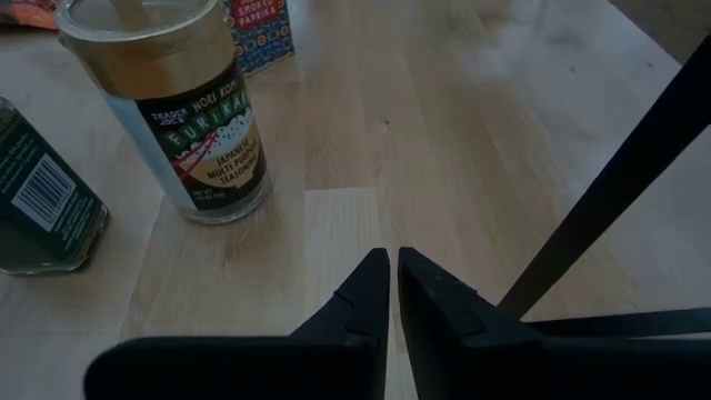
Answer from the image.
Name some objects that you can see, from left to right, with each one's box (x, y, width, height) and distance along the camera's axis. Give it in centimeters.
green glass jar: [0, 98, 109, 176], 17.0 cm
smoked paprika tin: [223, 0, 71, 76], 28.9 cm

